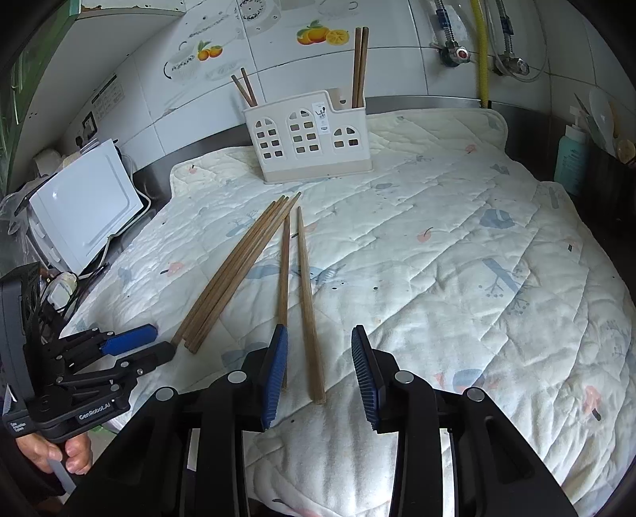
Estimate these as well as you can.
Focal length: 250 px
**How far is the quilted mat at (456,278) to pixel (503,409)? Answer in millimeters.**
The distance is about 107 millimeters.

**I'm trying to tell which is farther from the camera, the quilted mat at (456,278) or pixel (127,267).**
It's pixel (127,267).

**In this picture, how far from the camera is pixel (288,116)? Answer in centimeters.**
Looks like 31.6 centimeters.

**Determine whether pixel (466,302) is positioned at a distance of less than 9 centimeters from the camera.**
No.

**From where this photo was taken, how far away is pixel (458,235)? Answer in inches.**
About 8.1 inches.

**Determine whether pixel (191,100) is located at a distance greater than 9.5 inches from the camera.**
Yes.

